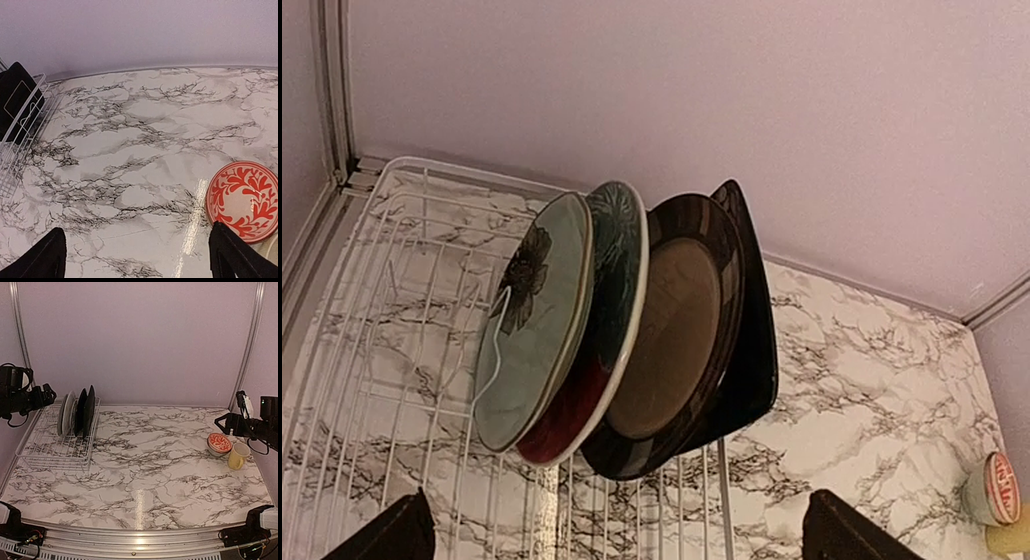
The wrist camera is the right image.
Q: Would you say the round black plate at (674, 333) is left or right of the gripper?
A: right
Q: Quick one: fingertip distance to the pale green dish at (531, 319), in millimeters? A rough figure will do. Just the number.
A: 216
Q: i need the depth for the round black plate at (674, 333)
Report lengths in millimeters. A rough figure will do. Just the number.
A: 305
